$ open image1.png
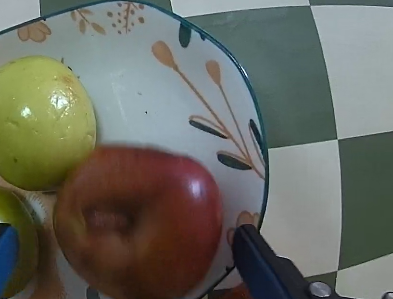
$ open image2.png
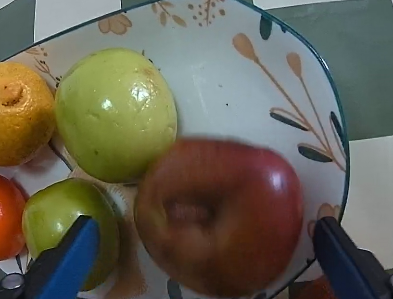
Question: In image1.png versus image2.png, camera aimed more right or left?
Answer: Right

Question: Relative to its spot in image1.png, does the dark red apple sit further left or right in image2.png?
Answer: Right

